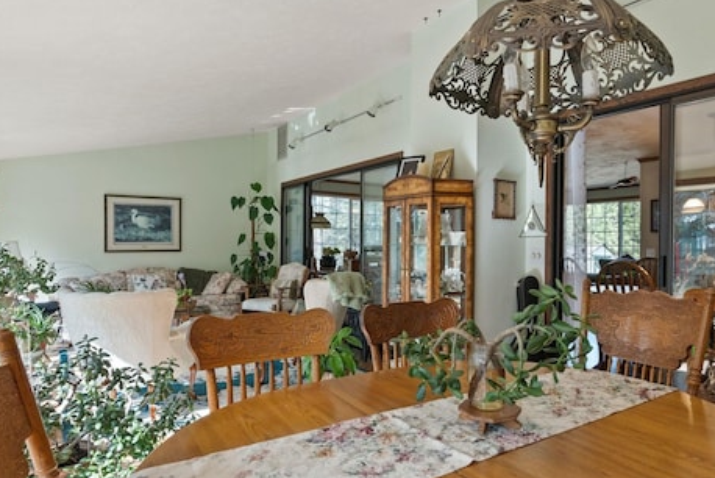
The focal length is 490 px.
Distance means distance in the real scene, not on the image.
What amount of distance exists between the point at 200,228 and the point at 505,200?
18.8 feet

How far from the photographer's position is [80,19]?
322 centimetres

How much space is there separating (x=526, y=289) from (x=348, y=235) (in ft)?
9.69

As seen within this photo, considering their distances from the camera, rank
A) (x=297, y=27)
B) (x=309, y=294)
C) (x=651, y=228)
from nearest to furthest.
(x=297, y=27)
(x=309, y=294)
(x=651, y=228)

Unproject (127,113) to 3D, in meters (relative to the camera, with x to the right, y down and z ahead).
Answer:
(-2.54, -1.39, 5.67)

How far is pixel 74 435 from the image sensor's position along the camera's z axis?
178cm

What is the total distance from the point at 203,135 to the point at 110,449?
6.82m

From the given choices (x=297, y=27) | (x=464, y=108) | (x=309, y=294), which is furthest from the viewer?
(x=309, y=294)

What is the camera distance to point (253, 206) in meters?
8.31

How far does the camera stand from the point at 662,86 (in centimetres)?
290

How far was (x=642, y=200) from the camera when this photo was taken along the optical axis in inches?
250

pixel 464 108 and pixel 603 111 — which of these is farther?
pixel 603 111

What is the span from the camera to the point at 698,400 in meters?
1.37

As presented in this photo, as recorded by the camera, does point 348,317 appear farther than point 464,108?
Yes

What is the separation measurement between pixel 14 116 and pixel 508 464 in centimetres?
574

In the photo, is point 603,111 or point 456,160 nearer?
point 603,111

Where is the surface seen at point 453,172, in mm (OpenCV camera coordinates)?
(785, -534, 3922)

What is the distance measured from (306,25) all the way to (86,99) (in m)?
2.43

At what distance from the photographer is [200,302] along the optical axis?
23.5ft

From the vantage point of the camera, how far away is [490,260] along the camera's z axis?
3.83 meters

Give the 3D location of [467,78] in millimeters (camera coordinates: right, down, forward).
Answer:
(435, -625, 1905)

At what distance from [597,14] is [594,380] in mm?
1131

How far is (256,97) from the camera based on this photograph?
589 cm
